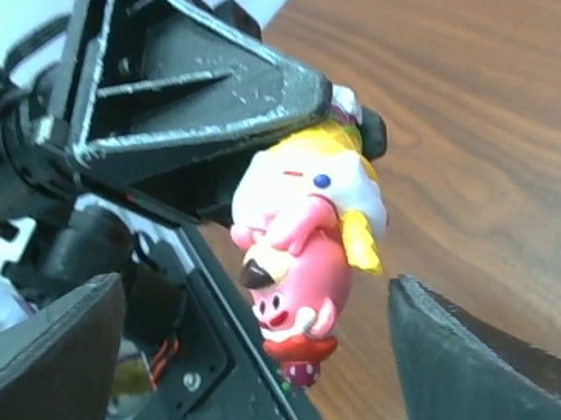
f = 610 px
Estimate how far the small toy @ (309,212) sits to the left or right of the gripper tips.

1.3 cm to the right.

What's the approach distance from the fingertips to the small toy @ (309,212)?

0.8 cm.

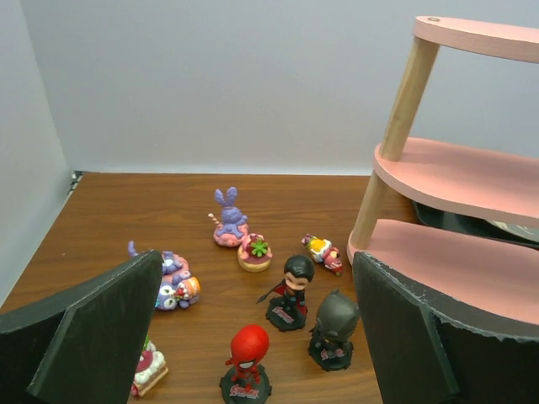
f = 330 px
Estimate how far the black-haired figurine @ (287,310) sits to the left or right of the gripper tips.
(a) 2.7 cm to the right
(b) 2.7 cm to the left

a

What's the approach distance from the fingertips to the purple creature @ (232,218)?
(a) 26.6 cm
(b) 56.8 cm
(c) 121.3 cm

a

